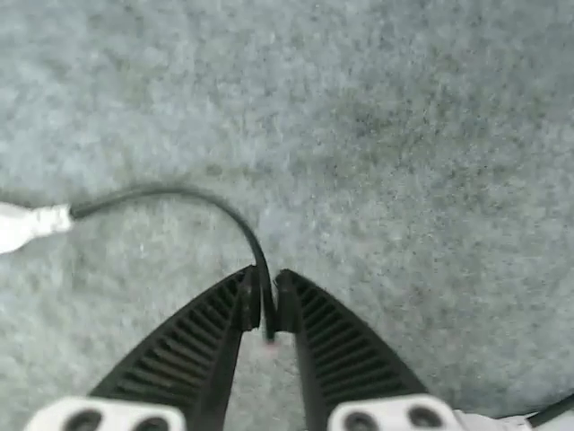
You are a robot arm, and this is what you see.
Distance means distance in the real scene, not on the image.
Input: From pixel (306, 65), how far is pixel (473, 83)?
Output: roughly 2.6 in
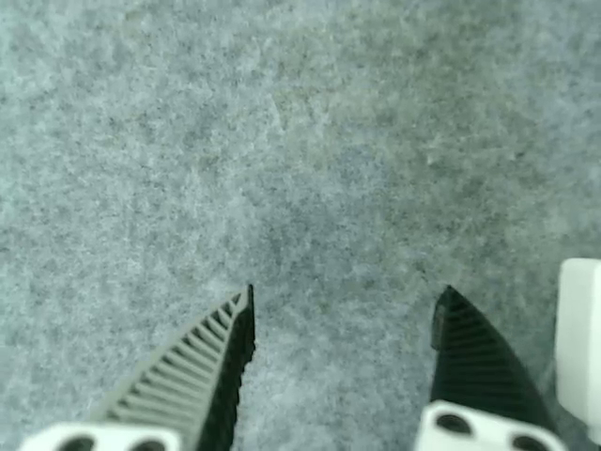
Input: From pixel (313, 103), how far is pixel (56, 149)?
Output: roughly 3.4 in
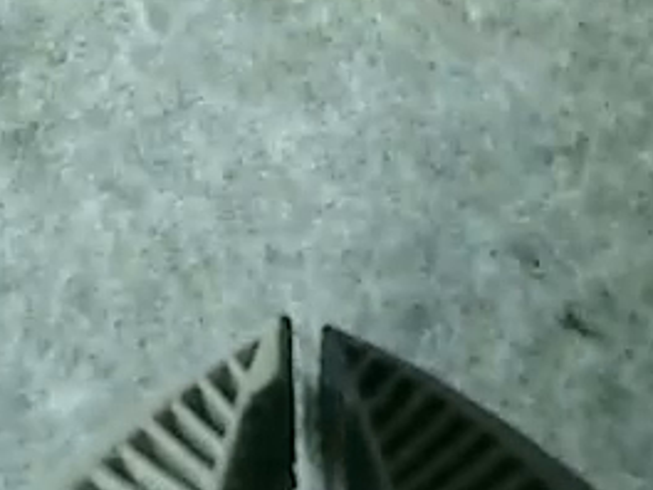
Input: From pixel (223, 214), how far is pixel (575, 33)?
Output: roughly 2.3 in
